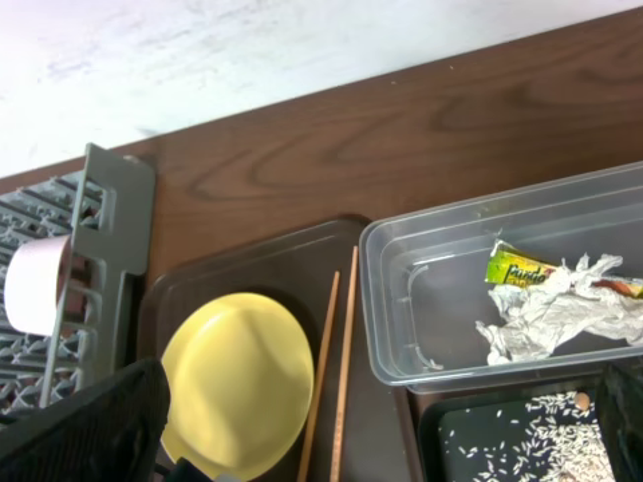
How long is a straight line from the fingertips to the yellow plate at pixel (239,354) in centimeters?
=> 41.0 cm
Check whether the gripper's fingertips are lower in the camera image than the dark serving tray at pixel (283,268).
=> Yes
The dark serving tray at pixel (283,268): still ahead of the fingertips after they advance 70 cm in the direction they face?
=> No
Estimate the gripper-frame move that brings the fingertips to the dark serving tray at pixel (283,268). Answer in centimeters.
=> Left by 10.8 cm, down by 16.2 cm and forward by 36.0 cm
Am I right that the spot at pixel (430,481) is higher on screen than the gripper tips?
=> No
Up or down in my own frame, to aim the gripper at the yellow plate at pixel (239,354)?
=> Down
